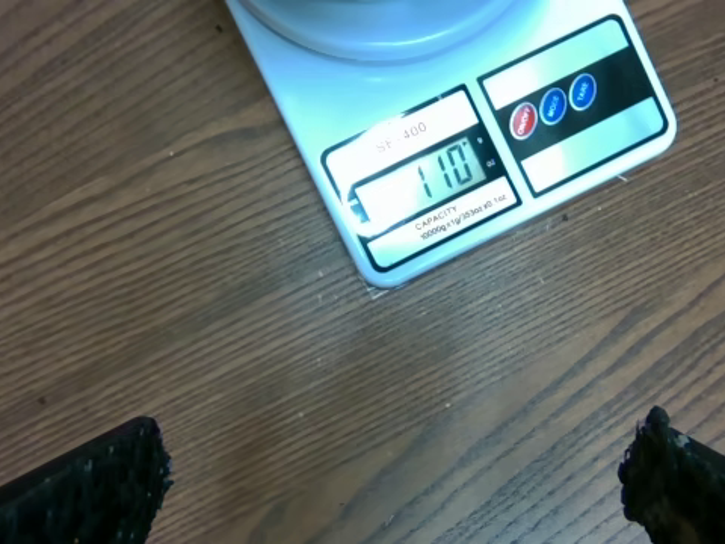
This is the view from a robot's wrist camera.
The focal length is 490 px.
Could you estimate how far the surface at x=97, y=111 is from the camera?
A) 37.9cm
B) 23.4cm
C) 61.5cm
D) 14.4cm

B

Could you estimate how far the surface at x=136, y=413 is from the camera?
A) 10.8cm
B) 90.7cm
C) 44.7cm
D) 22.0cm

D

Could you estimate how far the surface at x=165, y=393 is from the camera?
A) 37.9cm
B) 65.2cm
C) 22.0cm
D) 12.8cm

C

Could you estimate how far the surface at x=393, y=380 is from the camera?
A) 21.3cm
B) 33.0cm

A

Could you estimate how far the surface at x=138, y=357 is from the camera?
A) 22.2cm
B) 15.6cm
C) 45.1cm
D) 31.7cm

A

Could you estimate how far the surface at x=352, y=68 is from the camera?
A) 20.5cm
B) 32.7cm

A

